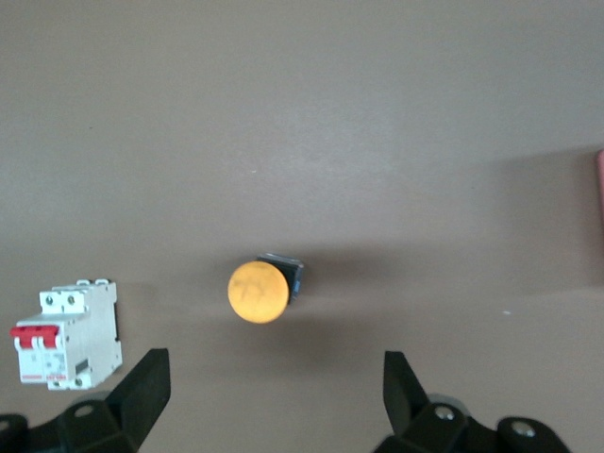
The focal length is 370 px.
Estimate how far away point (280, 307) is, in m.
0.23
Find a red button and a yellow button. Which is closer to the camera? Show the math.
Red button: pixel (24, 332), depth ≈ 25.3 cm
Yellow button: pixel (259, 292), depth ≈ 22.9 cm
Depths: 22.9 < 25.3
Answer: yellow button
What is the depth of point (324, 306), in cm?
30.7
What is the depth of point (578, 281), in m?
0.29
